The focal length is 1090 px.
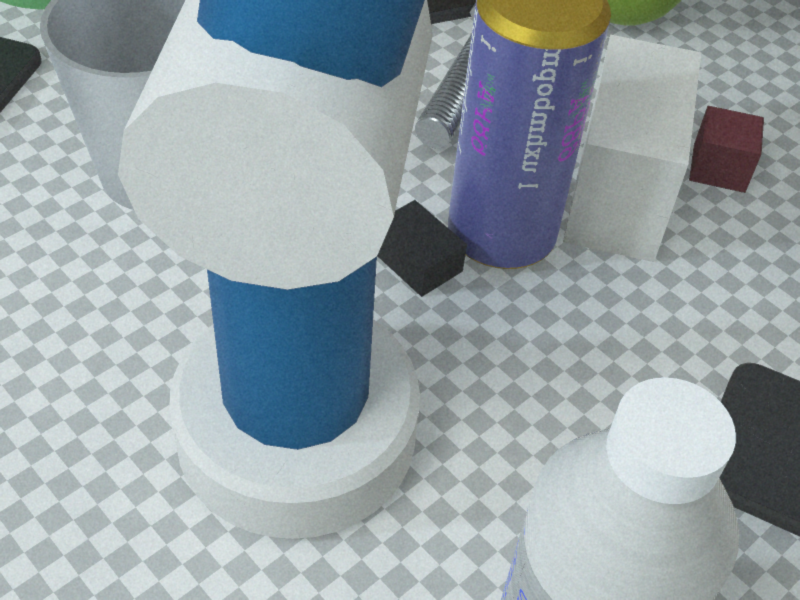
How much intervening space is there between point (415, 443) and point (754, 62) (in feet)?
1.08

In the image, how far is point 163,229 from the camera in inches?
11.92

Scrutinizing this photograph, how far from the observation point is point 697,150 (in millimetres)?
552

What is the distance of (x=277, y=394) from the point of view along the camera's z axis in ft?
1.24

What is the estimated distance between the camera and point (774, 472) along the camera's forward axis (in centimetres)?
44.0

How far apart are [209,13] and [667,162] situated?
0.852 ft

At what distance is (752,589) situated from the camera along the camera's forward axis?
41.5 cm

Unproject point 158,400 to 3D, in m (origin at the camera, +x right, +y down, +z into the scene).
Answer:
(-0.101, 0.042, 0.455)

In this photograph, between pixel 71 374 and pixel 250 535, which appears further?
pixel 71 374

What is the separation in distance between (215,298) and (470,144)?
0.508 ft

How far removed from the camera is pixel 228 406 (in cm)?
40.7

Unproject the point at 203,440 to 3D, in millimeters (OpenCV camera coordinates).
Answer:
(-73, 52, 403)

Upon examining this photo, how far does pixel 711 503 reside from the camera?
288mm

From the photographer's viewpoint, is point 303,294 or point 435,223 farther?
point 435,223

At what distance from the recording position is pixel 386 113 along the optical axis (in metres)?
0.28

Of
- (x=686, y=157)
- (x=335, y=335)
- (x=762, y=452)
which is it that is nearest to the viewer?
(x=335, y=335)
